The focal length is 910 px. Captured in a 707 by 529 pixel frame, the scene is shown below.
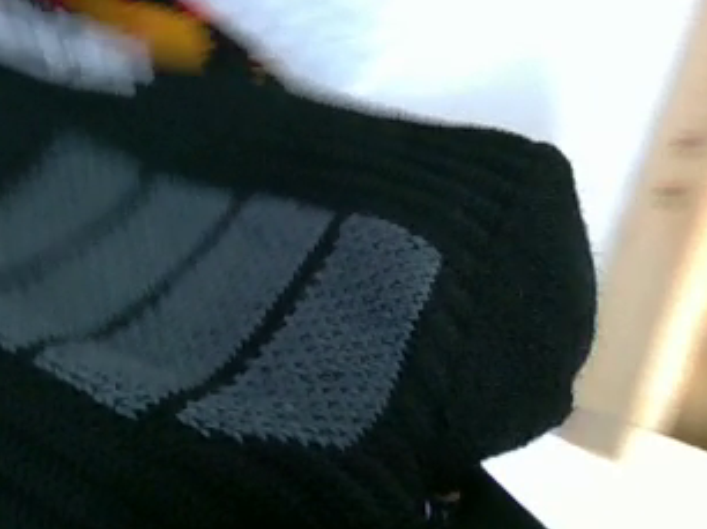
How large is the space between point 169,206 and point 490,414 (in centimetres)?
5.7

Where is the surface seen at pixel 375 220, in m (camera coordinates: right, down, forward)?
(0.003, -0.006, 0.128)

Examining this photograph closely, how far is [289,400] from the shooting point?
0.10 metres

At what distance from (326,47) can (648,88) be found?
0.14 meters

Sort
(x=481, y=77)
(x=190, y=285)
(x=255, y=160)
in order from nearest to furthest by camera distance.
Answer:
(x=190, y=285), (x=255, y=160), (x=481, y=77)

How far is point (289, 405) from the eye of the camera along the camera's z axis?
99 millimetres

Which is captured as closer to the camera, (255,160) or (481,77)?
(255,160)

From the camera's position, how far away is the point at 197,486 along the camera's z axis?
90mm

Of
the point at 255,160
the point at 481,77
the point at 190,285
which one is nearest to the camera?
the point at 190,285

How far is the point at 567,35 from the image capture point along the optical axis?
0.37 m

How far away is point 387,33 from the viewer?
344 mm

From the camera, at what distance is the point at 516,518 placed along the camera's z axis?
0.09 meters

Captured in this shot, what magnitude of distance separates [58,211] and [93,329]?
0.099ft

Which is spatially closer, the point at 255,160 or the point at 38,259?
the point at 38,259

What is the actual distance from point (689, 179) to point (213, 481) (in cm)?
30.4

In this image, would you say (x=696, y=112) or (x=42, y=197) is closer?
(x=42, y=197)

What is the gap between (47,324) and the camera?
11.0 cm

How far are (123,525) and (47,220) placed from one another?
0.06 meters

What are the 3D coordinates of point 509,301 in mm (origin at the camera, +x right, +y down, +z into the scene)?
(21, 5, 122)

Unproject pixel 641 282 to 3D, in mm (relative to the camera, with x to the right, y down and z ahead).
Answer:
(114, 7, 354)

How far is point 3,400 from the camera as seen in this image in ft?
0.32

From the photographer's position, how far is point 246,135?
15.2 centimetres

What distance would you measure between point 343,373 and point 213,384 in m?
0.01
